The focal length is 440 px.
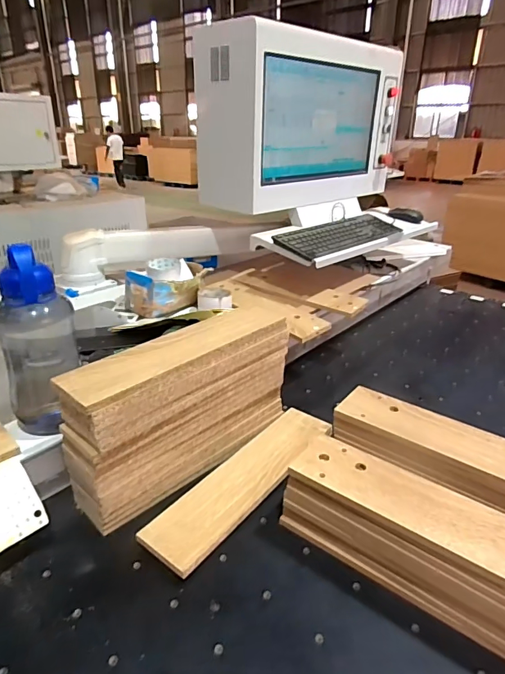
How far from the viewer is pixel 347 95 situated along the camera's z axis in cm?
114.9

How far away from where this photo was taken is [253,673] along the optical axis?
0.449m

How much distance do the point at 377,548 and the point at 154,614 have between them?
273 mm

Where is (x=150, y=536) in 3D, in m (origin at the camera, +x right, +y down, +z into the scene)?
(-0.133, 0.262, 0.571)

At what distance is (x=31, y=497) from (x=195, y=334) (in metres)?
0.309

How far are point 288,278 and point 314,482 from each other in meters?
0.695

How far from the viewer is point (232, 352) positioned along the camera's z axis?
0.670 meters

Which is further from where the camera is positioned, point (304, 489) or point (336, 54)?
point (336, 54)

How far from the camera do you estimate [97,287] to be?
1144 mm

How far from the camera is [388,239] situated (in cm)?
118.1

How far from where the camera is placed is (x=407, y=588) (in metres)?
0.518

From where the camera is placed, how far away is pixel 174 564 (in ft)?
1.766

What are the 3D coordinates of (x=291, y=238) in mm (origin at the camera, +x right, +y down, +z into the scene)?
(93, -234, 1031)

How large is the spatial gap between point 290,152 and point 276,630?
0.992 metres

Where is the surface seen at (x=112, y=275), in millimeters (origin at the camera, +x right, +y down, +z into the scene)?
(-387, -169, 1205)

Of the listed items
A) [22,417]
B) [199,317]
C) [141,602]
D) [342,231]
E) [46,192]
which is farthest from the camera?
[46,192]

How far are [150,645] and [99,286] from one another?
0.875m

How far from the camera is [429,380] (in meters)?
0.979

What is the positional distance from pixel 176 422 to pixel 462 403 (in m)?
0.607

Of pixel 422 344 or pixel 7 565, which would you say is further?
pixel 422 344

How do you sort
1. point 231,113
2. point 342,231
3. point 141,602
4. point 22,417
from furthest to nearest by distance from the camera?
point 342,231 > point 231,113 > point 22,417 > point 141,602

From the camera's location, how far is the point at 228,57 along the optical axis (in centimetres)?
94.8

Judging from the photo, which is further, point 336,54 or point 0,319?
point 336,54
